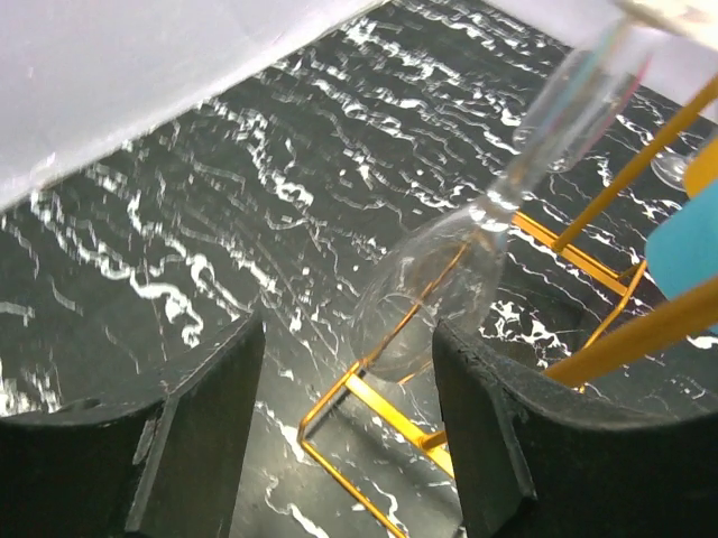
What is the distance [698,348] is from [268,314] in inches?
16.48

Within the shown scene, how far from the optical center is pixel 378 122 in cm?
54.5

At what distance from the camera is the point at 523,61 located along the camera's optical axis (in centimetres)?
65.4

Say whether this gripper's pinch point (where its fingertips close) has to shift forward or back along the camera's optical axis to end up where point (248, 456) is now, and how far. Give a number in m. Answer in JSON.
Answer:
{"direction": "forward", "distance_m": 0.183}

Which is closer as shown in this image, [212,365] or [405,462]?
[212,365]

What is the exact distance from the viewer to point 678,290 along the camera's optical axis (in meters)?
0.233

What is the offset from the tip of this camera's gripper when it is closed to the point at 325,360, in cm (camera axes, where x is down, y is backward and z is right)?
(5.7, -23.0, -2.0)

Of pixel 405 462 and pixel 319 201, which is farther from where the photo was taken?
pixel 319 201

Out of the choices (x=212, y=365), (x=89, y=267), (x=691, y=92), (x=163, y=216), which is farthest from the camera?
(x=691, y=92)

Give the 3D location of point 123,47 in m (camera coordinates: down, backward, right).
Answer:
(-0.228, -0.441, -0.230)

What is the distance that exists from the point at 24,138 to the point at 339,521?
448 millimetres

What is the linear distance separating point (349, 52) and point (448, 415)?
603mm

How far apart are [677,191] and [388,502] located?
51.5 centimetres

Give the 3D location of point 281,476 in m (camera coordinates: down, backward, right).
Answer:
(0.154, -0.328, -0.052)

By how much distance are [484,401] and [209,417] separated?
0.193 feet

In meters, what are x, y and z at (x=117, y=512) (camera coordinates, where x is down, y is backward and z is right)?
(0.035, -0.063, -0.034)

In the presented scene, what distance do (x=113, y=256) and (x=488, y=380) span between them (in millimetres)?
404

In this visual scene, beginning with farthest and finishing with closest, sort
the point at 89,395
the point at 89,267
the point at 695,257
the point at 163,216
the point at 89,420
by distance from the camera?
1. the point at 163,216
2. the point at 89,267
3. the point at 89,395
4. the point at 695,257
5. the point at 89,420

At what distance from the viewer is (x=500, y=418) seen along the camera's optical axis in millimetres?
81

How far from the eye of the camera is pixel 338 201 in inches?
18.60

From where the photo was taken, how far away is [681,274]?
232mm

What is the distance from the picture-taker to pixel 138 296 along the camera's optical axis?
0.390 metres

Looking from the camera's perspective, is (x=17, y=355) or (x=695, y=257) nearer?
(x=695, y=257)

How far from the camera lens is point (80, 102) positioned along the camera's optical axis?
1.440 ft

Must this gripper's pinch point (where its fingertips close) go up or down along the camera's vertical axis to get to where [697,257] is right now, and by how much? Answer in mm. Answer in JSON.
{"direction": "up", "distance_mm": 26}

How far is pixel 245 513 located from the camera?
0.312 m

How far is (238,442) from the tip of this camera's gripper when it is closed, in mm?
50
